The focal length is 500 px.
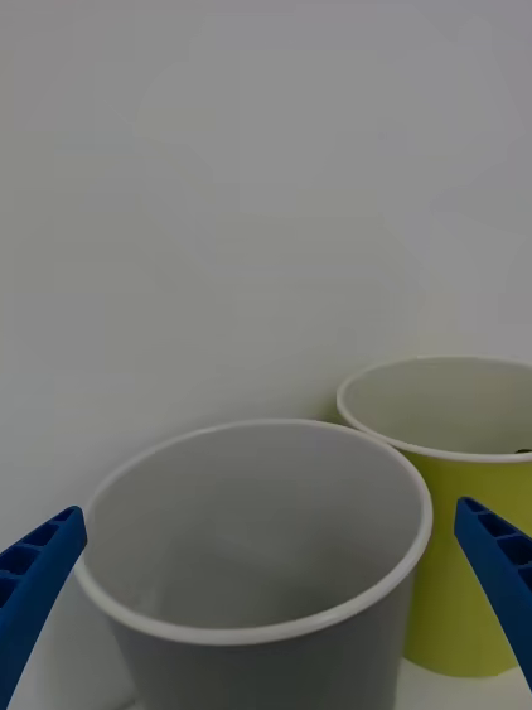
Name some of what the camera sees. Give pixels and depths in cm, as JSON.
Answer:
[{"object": "gray bin", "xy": [257, 574], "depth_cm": 39.6}, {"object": "green bin", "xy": [460, 578], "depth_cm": 36.5}]

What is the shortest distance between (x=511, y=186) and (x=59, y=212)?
47.3 cm

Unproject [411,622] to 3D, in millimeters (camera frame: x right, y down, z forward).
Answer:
(124, 227, 407)

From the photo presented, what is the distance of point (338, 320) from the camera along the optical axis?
0.462 m

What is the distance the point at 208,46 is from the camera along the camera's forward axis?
344 mm

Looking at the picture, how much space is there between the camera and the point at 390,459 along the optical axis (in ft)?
1.073

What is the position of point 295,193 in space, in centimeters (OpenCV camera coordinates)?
(2.4, -13.1, 40.9)

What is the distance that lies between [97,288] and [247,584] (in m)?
0.260

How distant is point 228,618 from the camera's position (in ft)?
1.301

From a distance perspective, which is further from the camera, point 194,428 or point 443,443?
point 443,443

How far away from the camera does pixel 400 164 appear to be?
0.462 meters

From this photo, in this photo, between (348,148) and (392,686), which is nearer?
(392,686)

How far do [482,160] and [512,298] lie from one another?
0.175 meters

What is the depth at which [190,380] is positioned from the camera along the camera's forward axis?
38.3 cm

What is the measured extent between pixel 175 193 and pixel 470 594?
370mm

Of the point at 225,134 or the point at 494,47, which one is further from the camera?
the point at 494,47

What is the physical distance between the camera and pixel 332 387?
476 millimetres

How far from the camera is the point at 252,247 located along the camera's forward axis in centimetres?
39.7
